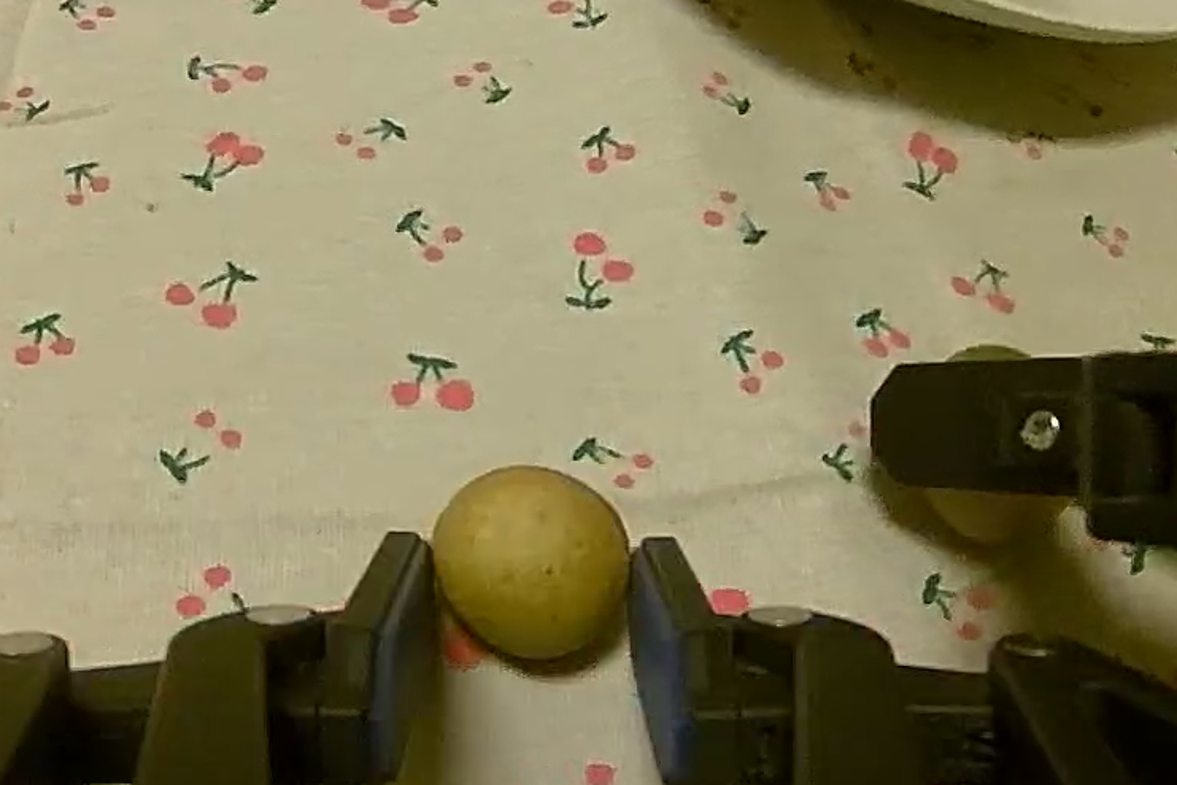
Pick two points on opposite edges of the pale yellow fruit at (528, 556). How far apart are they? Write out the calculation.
Real size ≈ 2.7 cm
Edges: (523, 665), (534, 465)
Size in pixels = √((534 − 523)² + (665 − 465)²) = 200 px
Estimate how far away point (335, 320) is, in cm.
20.1
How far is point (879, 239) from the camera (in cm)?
23.2
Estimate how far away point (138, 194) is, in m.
0.215
